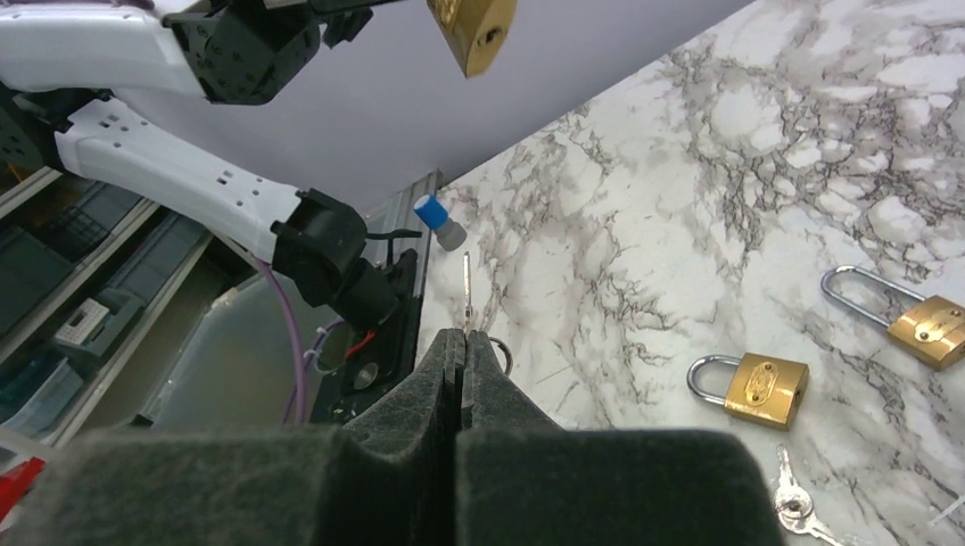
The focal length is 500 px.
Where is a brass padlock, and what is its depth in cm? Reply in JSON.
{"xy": [768, 383], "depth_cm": 25.4}
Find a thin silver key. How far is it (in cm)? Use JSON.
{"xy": [792, 499], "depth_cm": 22.3}
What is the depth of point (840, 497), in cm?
21.6
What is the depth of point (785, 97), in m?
0.412
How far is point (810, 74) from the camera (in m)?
0.415
